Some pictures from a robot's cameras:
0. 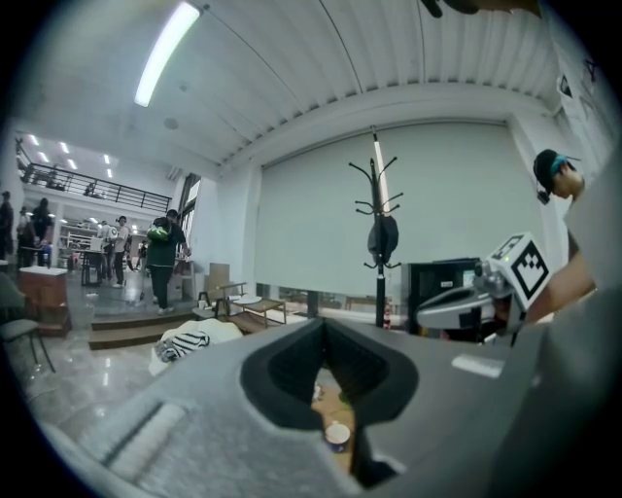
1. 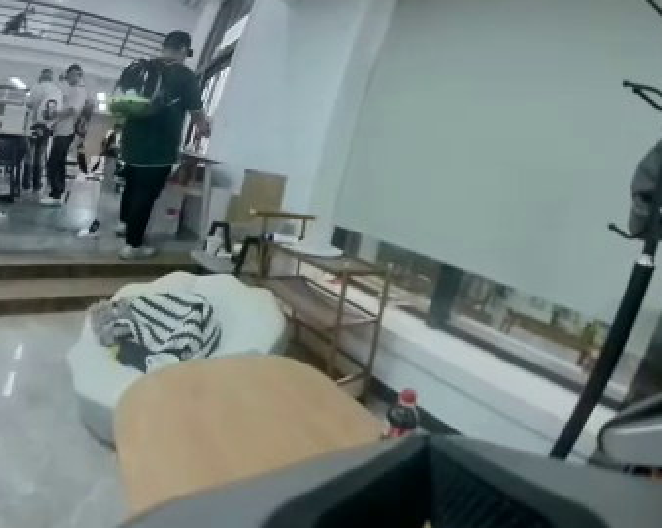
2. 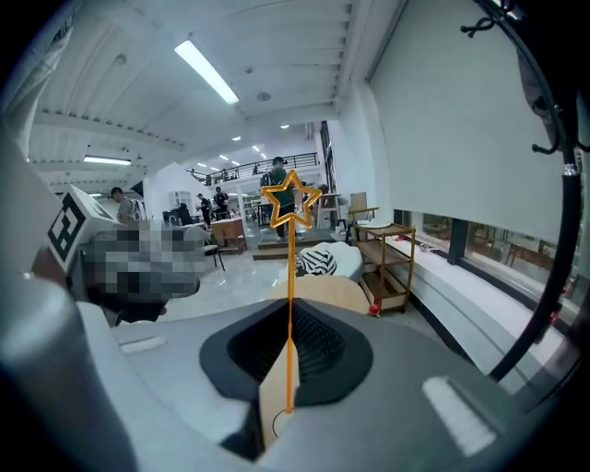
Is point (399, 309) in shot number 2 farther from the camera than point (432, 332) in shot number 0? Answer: Yes
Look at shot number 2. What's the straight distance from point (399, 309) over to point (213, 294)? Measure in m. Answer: 1.92 m
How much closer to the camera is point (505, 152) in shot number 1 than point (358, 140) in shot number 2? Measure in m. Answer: 0.55 m
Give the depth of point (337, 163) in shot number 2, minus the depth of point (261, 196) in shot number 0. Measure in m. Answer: 1.04 m
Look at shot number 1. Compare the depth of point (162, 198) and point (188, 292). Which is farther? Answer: Point (162, 198)
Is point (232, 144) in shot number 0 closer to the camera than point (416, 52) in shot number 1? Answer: No
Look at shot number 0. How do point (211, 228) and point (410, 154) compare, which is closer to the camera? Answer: Point (410, 154)
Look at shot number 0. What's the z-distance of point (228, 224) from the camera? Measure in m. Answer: 2.05 m
